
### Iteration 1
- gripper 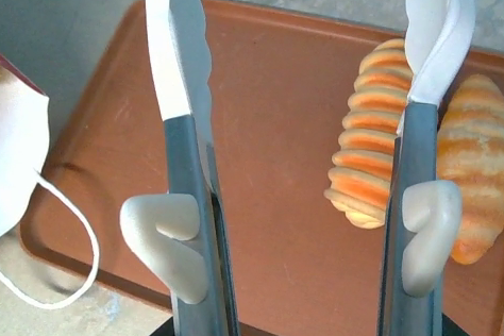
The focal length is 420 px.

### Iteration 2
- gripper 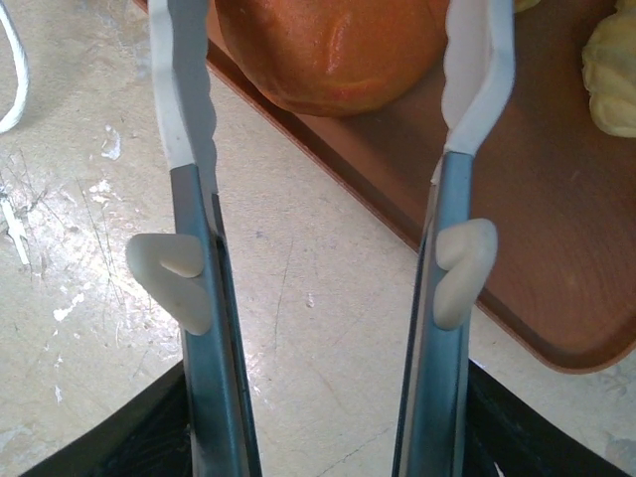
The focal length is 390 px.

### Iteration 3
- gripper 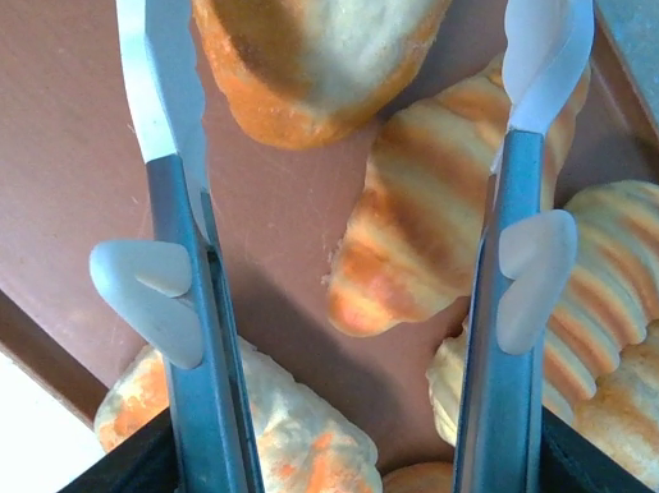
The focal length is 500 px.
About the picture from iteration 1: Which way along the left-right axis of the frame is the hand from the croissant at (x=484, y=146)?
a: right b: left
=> b
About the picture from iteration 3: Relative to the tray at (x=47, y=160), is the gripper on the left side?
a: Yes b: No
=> b
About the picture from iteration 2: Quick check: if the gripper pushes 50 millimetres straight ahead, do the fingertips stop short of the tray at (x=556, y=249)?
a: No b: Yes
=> b
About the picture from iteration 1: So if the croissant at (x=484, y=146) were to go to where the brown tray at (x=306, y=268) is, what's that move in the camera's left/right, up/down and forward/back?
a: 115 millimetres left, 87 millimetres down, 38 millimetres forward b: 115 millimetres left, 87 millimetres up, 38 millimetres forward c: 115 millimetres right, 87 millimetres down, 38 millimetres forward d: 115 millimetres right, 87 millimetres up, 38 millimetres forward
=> a
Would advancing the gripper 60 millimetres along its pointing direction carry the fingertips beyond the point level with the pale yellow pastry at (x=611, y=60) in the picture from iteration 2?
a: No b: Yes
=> a
